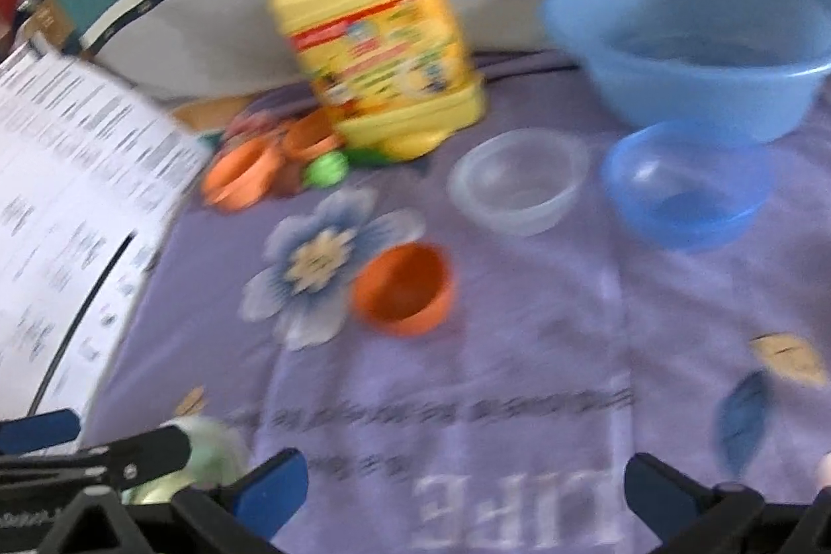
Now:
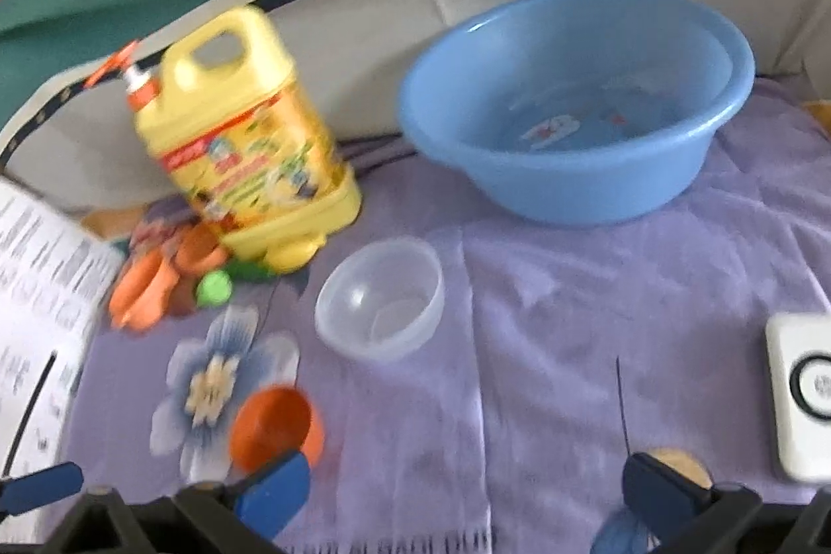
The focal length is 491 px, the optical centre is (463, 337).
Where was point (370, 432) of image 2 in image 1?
[500, 298]
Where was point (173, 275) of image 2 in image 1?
[278, 158]
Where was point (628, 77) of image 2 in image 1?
[740, 34]
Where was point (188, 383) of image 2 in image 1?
[292, 254]
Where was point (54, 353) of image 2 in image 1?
[133, 232]
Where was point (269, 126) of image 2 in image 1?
[415, 16]
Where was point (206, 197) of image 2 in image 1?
[333, 80]
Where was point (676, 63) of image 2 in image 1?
[786, 27]
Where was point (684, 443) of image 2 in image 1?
[795, 330]
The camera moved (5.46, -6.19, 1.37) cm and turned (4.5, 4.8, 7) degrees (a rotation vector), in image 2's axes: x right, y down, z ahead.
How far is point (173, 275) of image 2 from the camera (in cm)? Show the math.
In image 1: (278, 158)
Lens distortion: too large to triangulate
Estimated depth ≈ 48.3 cm
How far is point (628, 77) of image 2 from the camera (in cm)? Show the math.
In image 1: (740, 34)
Lens distortion: too large to triangulate
Estimated depth ≈ 40.8 cm
